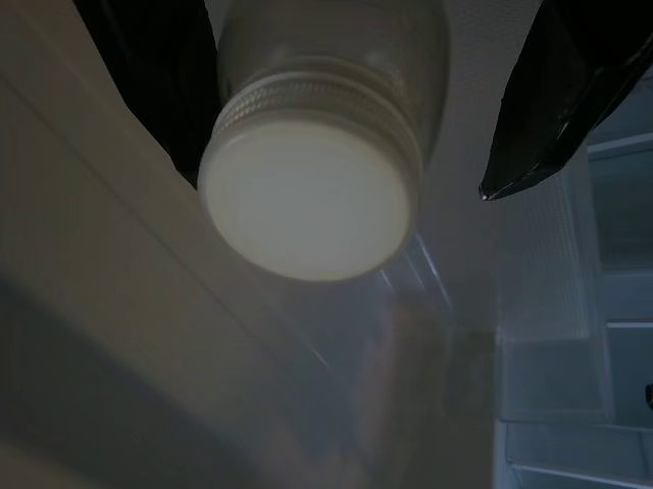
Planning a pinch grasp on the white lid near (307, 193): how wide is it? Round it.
4cm
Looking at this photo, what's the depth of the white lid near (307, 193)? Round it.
7cm
